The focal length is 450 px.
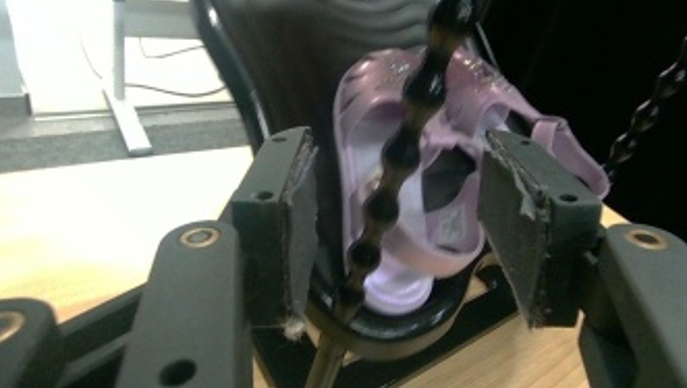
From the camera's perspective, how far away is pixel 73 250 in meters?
0.358

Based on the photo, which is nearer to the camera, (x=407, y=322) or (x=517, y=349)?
(x=407, y=322)

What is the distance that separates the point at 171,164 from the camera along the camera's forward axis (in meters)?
0.468

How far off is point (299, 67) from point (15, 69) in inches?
59.11

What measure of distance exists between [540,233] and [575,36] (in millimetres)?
1476

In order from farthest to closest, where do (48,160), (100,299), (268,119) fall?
(48,160)
(100,299)
(268,119)

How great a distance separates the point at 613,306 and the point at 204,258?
6.4cm

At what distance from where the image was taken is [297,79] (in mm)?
299

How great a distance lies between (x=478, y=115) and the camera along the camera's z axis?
30.8cm

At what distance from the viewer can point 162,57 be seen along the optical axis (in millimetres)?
2101

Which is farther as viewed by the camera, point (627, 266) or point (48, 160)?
point (48, 160)

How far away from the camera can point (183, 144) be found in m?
1.606

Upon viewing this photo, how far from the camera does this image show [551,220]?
0.077m

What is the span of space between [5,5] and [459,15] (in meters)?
1.599

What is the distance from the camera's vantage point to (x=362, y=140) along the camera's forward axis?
27.7cm

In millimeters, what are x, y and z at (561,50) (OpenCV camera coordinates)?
(684, -449, 1348)

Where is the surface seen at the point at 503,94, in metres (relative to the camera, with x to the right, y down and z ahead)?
(0.115, -0.072, 0.314)

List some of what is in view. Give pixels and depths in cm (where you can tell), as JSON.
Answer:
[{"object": "sandal", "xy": [366, 119], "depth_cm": 27.1}, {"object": "beaded post", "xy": [418, 119]}]
